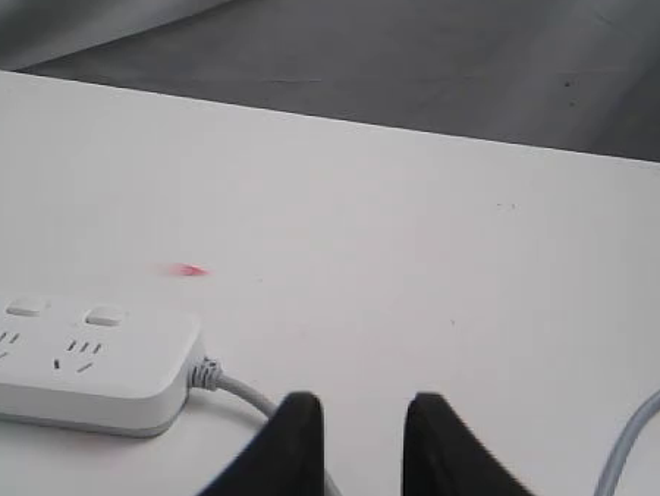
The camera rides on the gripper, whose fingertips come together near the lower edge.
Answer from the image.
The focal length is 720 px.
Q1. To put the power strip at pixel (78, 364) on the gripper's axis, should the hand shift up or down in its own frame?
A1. down

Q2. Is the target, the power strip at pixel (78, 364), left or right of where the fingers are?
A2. left

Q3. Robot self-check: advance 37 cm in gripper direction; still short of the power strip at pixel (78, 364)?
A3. no

